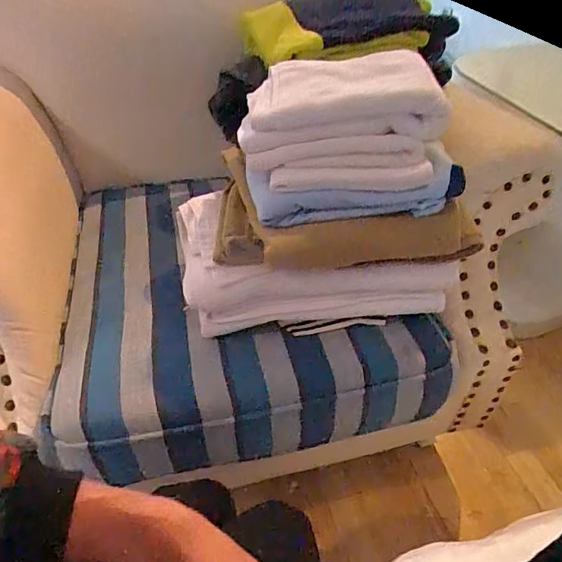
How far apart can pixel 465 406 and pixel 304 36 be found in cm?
66.4

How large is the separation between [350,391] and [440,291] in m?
0.196

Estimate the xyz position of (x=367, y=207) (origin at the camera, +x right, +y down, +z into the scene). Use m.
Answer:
(0.111, -0.094, 0.608)

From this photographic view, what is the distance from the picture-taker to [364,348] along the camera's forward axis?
68.5 centimetres

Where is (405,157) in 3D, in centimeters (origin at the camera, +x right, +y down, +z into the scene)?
(15.1, -15.0, 57.2)

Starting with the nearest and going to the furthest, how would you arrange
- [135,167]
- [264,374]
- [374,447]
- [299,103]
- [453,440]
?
[299,103]
[264,374]
[374,447]
[453,440]
[135,167]

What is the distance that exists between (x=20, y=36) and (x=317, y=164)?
664 mm

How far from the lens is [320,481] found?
962 millimetres

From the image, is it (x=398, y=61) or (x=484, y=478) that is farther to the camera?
(x=484, y=478)

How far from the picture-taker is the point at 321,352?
68.4 cm

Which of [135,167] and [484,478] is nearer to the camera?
[484,478]

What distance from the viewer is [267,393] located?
655 millimetres

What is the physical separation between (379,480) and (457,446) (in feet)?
0.688

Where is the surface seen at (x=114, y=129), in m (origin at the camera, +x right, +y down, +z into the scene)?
(-0.426, -0.387, 1.204)

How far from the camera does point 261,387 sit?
0.658 meters

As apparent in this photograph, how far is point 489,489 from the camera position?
39.45 inches

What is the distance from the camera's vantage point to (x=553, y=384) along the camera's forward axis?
3.472ft

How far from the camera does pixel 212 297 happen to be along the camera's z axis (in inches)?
25.64

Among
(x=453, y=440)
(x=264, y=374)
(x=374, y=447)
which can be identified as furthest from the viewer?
(x=453, y=440)

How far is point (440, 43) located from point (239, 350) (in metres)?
0.638

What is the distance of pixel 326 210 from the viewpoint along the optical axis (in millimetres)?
609

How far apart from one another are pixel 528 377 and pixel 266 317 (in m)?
0.733

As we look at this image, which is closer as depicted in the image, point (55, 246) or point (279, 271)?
point (279, 271)
